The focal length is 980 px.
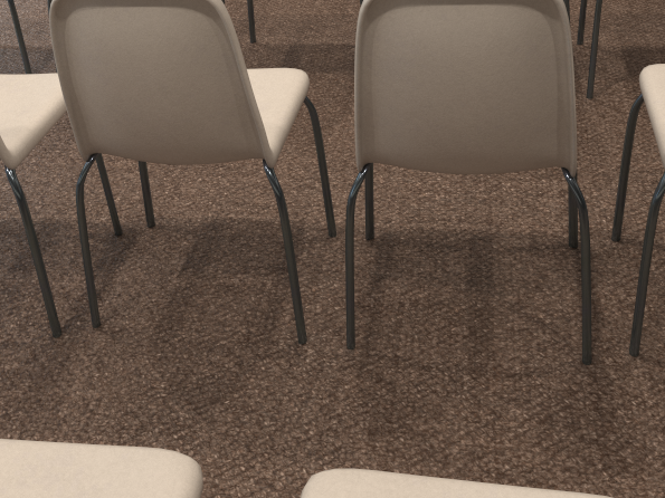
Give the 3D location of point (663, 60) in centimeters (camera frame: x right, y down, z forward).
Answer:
(112, -63, 333)

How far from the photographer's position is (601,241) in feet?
8.35

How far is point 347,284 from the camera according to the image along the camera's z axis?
218 cm

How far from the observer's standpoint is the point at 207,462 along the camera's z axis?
6.70 ft

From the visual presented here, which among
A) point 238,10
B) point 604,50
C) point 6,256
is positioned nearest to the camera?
point 6,256

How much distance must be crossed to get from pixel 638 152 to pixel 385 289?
94 cm

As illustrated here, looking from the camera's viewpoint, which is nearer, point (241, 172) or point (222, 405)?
point (222, 405)

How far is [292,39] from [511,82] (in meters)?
2.03

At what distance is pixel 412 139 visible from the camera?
192 centimetres

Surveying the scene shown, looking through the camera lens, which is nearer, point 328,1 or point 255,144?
point 255,144

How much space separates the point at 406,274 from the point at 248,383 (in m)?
0.51

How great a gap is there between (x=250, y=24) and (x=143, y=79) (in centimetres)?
182

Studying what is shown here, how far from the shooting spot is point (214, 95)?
1921 millimetres

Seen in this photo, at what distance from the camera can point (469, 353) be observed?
7.38 feet

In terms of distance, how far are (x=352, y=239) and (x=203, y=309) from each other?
494 millimetres

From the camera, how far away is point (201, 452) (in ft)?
6.77

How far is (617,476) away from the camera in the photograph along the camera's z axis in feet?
6.46

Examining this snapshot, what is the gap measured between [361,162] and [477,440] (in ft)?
1.93

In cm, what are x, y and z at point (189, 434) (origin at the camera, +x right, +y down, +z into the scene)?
(-30, 38, 210)

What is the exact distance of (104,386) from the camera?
2.23 meters

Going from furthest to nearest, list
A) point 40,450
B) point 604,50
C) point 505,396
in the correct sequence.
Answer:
point 604,50, point 505,396, point 40,450

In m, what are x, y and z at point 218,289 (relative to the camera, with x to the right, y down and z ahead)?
(-0.28, 0.10, 2.48)

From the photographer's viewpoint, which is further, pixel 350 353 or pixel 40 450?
pixel 350 353
